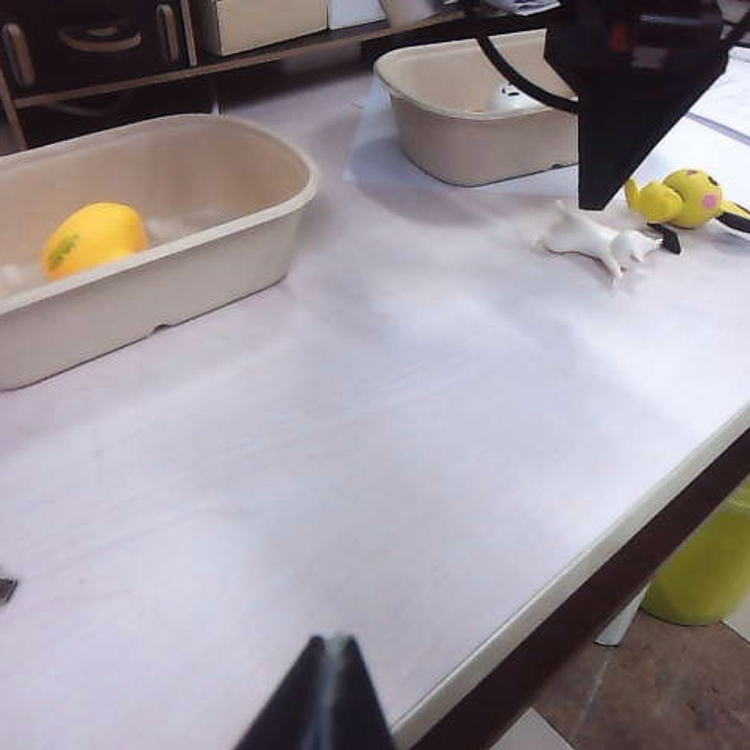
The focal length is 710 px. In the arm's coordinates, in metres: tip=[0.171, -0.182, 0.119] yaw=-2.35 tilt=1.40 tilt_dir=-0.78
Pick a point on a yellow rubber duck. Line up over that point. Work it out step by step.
Yellow rubber duck: at (92, 238)
Spot straight below the gripper: below the picture
Gap right in the picture ≈ -0.122 m
Gap up in the picture ≈ 0.217 m
Picture right, in the arm's axes = (cos(yaw), sin(yaw)) = (cos(-2.35), sin(-2.35)) = (-0.703, -0.711)
Picture up, in the arm's axes = (-sin(yaw), cos(yaw)) = (0.711, -0.703)
Move = gap right × picture right + gap up × picture up = -0.122 × (-0.703, -0.711) + 0.217 × (0.711, -0.703) = (0.240, -0.066) m
Goal = tip + move = (0.171, -0.182) + (0.240, -0.066) = (0.411, -0.248) m
Distance to move = √(0.240² + (-0.066)²) = 0.249 m
Lined up before moving (within 0.02 m)? 0.249 ≥ 0.02, so no
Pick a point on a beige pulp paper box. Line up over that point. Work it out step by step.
Beige pulp paper box: at (191, 266)
Spot straight below the gripper: below the picture
Gap right in the picture ≈ -0.077 m
Gap up in the picture ≈ 0.199 m
Picture right, in the arm's axes = (cos(yaw), sin(yaw)) = (cos(-2.35), sin(-2.35)) = (-0.703, -0.711)
Picture up, in the arm's axes = (-sin(yaw), cos(yaw)) = (0.711, -0.703)
Move = gap right × picture right + gap up × picture up = -0.077 × (-0.703, -0.711) + 0.199 × (0.711, -0.703) = (0.196, -0.085) m
Goal = tip + move = (0.171, -0.182) + (0.196, -0.085) = (0.367, -0.267) m
Distance to move = √(0.196² + (-0.085)²) = 0.214 m
Lined up before moving (within 0.02 m)? 0.214 ≥ 0.02, so no
